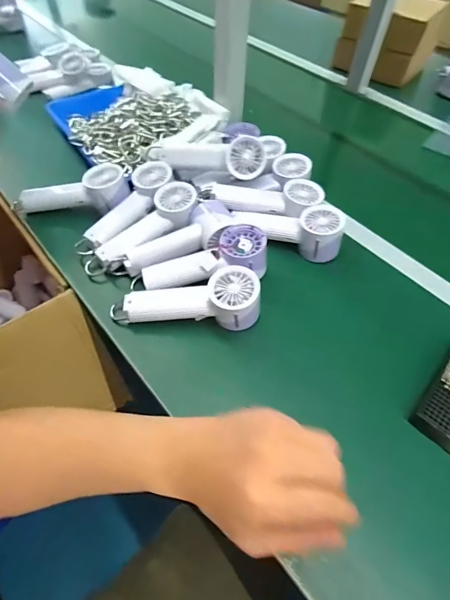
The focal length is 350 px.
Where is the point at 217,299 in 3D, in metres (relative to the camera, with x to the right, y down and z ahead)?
(-0.009, 0.000, 0.426)

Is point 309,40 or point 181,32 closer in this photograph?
point 309,40

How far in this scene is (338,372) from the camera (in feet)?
1.850

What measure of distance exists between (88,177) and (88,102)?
1.183 feet

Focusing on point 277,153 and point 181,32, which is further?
point 181,32

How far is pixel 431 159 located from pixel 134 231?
0.902 m

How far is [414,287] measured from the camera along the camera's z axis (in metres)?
0.527

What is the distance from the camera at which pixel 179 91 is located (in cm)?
73.7

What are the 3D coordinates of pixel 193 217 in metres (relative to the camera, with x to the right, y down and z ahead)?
(-0.047, -0.123, 0.521)

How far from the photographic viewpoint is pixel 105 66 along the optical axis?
895 mm

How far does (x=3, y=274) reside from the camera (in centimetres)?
94.7

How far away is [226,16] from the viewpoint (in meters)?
0.554

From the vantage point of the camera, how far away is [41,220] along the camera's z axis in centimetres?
60.2

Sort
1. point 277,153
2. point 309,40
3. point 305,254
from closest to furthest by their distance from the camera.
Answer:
point 305,254, point 277,153, point 309,40

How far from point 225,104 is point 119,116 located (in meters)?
0.198

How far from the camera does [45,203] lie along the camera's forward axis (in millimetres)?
562

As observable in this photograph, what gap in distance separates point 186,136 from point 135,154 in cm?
9.6

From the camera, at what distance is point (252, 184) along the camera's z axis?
1.985 feet

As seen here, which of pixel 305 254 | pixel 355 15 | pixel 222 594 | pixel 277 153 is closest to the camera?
pixel 222 594

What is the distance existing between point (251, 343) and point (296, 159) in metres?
0.316

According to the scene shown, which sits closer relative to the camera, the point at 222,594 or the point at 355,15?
the point at 222,594

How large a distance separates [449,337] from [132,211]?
498 millimetres

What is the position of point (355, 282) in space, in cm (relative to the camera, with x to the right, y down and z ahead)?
(21.1, -2.8, 56.8)
